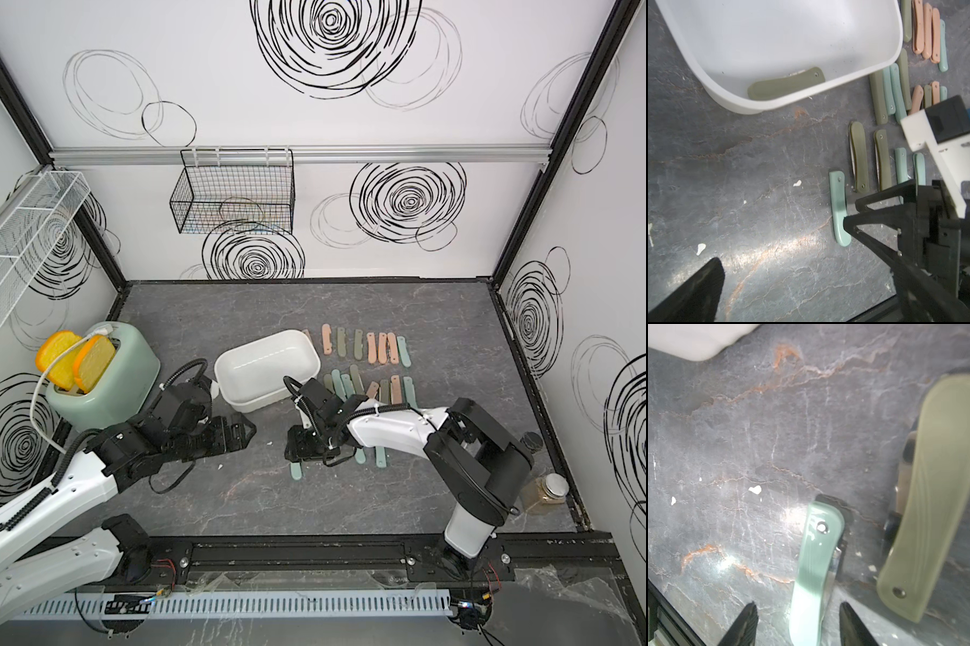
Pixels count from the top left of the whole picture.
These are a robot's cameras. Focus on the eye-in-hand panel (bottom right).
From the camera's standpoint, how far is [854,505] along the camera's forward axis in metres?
0.100

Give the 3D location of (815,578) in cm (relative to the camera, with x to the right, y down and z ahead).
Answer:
(0.4, 5.3, 11.1)

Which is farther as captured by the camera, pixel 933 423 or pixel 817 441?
pixel 817 441

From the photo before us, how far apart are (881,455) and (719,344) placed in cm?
11.9

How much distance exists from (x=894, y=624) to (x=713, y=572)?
0.506 ft

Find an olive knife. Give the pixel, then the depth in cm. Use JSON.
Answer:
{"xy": [937, 496], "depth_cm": 7.8}

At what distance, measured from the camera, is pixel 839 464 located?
3.96 inches

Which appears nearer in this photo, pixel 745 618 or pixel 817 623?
pixel 745 618

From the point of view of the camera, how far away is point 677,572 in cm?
19.9

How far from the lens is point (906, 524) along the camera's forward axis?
0.285 ft

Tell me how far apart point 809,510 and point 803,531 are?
0.019 metres

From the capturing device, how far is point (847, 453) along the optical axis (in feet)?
0.321

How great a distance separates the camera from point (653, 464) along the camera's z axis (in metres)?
0.188

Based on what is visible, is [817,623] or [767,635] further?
[767,635]

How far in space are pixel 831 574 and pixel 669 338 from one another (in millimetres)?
159

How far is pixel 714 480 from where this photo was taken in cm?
14.8

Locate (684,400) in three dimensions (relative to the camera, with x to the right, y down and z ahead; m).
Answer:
(-0.108, -0.069, 0.150)

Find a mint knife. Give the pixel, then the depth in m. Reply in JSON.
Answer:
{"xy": [814, 561], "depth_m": 0.109}

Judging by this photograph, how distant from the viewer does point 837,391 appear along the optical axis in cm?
9.4
